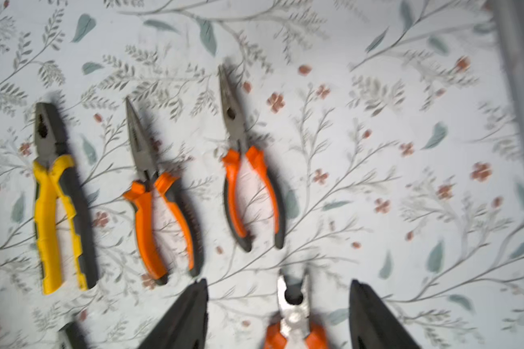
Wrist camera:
Should the robot shift its gripper right or left to make more space between the gripper and the orange pliers at (233,109)?
right
To get to the yellow-handled combination pliers at (56,174), must the orange pliers at (233,109) move right or left in the picture?
left
In the image, does the yellow-handled combination pliers at (56,174) appear up or down from the orange pliers at (233,109)?
down
